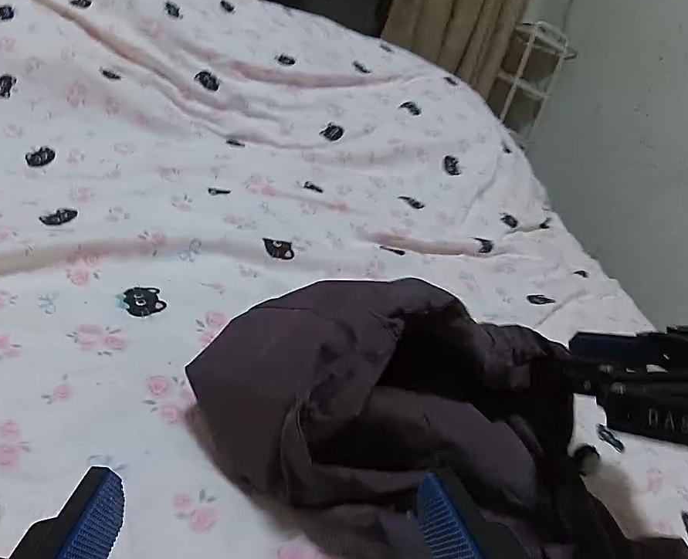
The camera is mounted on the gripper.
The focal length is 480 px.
### Estimate how far the point at 245,169 lies from the point at 62,289 in the physical scene.
A) 16 cm
B) 27 cm
B

### What is the distance between the point at 114,194 and the point at 252,124, measured point to point?
A) 10 cm
B) 26 cm
C) 16 cm
B

### How far does the camera sit from the point at 330,231?
A) 92 cm
B) 44 cm
B

### The point at 114,194 vs the point at 62,289: is the first one nearer the camera?
A) Yes
B) No
B

